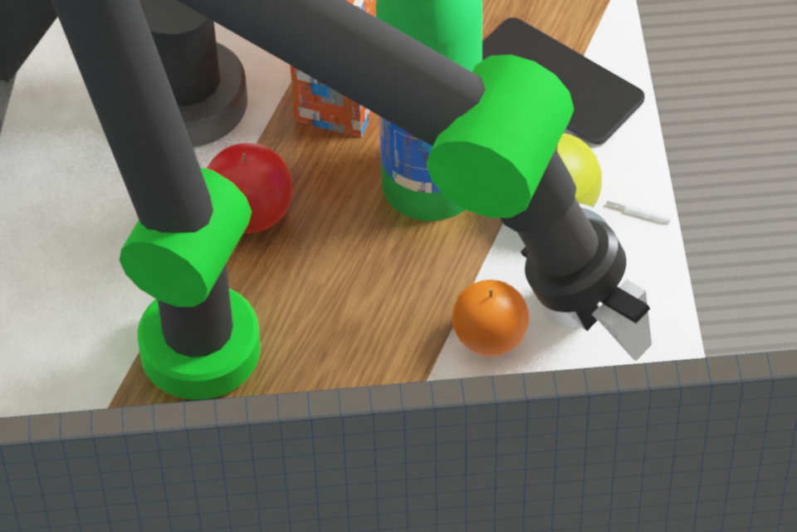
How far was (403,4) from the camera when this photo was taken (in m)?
2.245

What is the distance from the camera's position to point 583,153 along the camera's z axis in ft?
7.850

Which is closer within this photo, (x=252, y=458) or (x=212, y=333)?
(x=252, y=458)

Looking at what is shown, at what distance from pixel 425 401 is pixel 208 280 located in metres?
0.535

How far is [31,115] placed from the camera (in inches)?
99.29

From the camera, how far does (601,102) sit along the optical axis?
2505mm

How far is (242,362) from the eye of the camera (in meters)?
2.311

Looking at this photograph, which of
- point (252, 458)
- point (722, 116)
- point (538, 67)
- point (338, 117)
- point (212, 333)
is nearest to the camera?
point (252, 458)

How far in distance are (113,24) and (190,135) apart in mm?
465

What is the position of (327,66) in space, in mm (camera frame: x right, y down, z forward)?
(-49, -138, 1920)

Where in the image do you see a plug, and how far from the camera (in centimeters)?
(641, 211), 243.4 centimeters

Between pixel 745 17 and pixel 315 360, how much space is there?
4.175 feet

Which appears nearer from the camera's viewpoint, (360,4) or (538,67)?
(538,67)

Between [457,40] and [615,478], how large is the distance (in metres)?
0.589

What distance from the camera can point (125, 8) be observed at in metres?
2.018

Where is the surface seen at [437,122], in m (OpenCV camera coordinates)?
(0.027, -0.099, 1.916)

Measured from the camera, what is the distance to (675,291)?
2389 millimetres

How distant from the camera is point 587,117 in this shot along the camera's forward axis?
2.495 m
